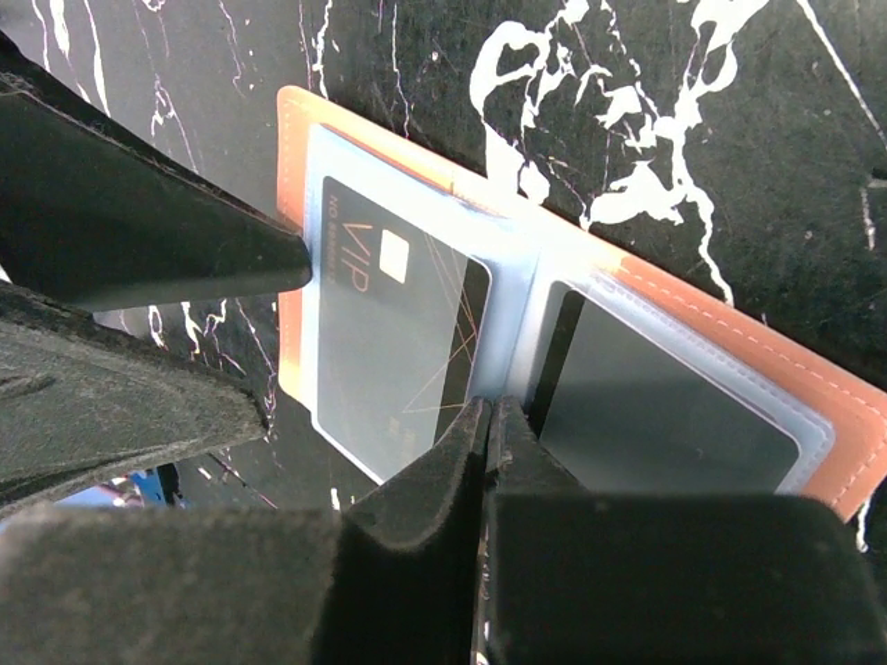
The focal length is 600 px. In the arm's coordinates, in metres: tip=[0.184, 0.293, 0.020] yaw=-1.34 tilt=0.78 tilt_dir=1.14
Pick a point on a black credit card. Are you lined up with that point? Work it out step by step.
Black credit card: pixel (405, 287)
Spot straight below the gripper: (509, 397)
Gap right in the image ~ -0.019 m
Gap up in the image ~ 0.030 m
Image right, in the arm's axes = (cos(yaw), sin(yaw)) = (cos(-1.34), sin(-1.34)) = (0.229, -0.973)
Image up, in the arm's axes = (-sin(yaw), cos(yaw)) = (0.973, 0.229)
Move = gap right * image right + gap up * image up = -0.019 * (0.229, -0.973) + 0.030 * (0.973, 0.229) = (0.025, 0.025) m
New position = tip + move = (0.184, 0.293) + (0.025, 0.025) = (0.209, 0.318) m
Length of the move = sqrt(0.025**2 + 0.025**2) = 0.035 m
Lined up (within 0.02 m)? 0.035 >= 0.02, so no
